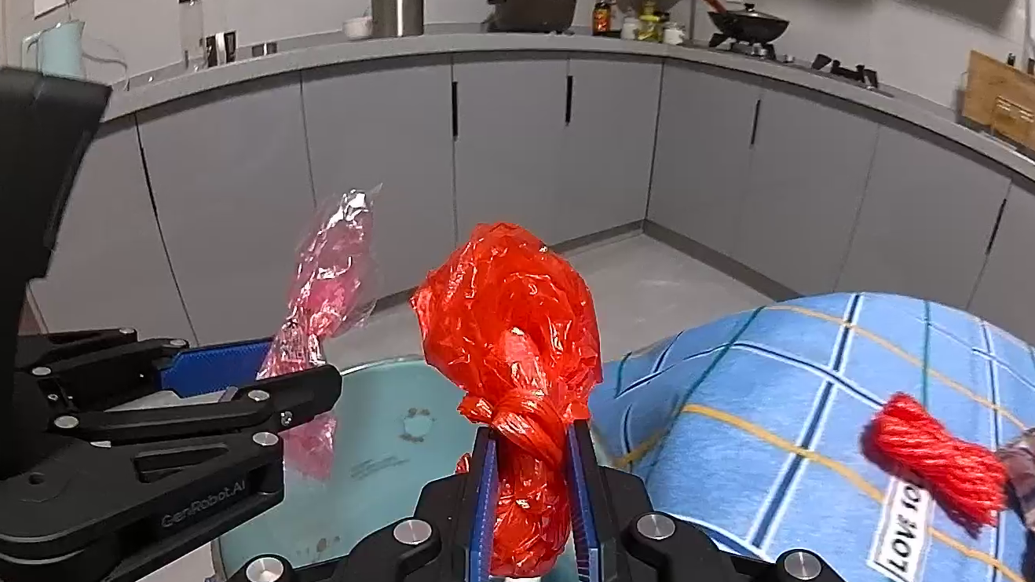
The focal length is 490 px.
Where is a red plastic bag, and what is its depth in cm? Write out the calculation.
Pixel: (507, 321)
Edge pixels: (462, 414), (600, 372)
Size in pixels = √((600 − 462)² + (414 − 372)²) = 144 px
Actual size ≈ 3.9 cm
Distance from the camera = focal length × actual size ÷ size in pixels = 490 × 3.9 ÷ 144 = 13.3 cm
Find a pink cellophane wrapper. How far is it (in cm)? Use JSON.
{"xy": [333, 289], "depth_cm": 19.2}
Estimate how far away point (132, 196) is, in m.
0.775
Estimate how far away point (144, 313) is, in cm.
91.0
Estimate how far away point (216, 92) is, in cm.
79.5
